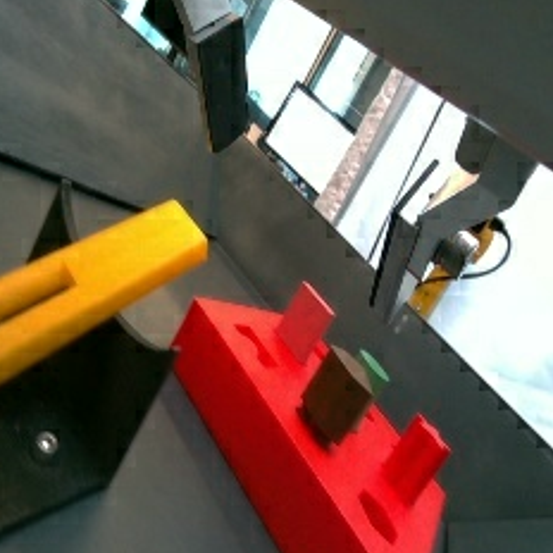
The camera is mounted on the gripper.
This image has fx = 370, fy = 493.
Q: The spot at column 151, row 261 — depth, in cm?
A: 21.4
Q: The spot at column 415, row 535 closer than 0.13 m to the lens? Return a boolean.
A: false
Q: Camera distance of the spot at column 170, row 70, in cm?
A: 60.9
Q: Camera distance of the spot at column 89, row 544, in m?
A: 0.178
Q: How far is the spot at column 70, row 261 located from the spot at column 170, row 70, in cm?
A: 48.2
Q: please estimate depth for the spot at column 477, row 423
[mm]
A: 506
